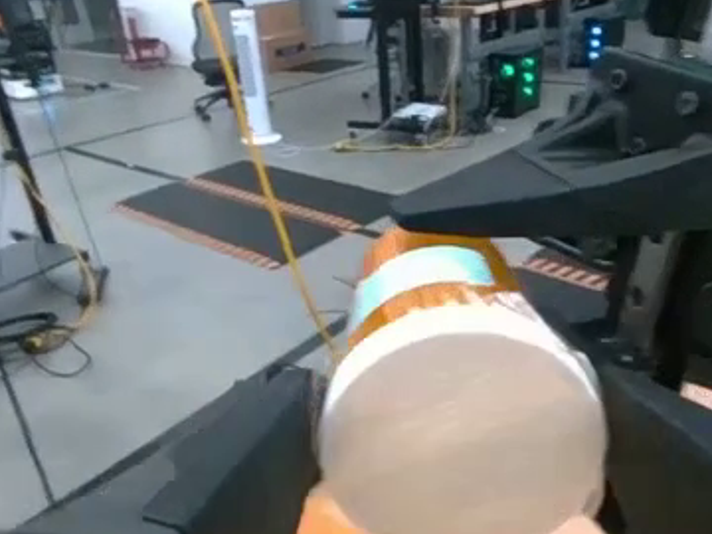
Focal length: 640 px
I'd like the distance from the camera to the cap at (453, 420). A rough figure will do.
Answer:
~4 in
